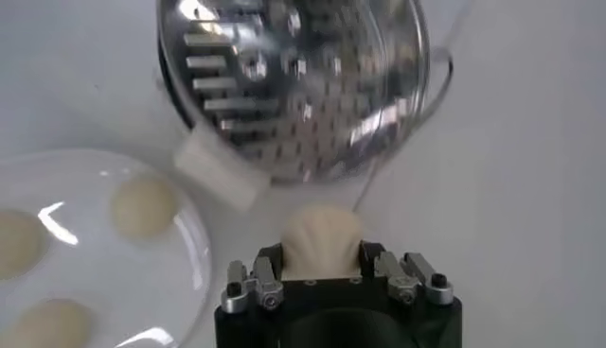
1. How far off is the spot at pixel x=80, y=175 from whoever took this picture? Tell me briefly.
398mm.
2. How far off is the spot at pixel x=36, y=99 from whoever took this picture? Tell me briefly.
It's roughly 383mm from the lens.
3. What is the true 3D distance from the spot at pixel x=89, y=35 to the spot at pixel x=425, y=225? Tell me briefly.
That's roughly 668mm.
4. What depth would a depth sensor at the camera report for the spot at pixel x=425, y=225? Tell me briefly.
Roughly 669mm.
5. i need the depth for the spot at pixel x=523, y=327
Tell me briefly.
Roughly 795mm.
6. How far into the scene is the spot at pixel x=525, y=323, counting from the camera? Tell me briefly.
Somewhere near 798mm.
